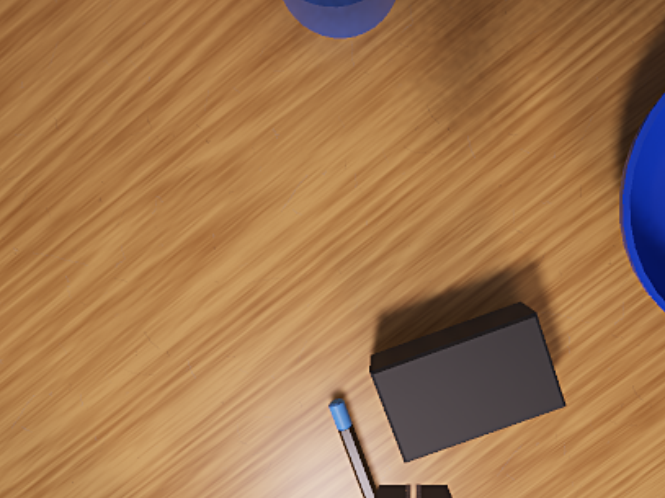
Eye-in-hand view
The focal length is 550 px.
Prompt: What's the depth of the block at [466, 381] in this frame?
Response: Approximately 9.1 in.

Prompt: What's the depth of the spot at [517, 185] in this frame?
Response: Approximately 9.9 in.

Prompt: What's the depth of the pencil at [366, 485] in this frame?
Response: Approximately 10.3 in.

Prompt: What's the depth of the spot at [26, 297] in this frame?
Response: Approximately 10.9 in.

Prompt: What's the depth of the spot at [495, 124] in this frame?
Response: Approximately 9.9 in.

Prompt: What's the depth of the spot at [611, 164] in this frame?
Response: Approximately 9.7 in.

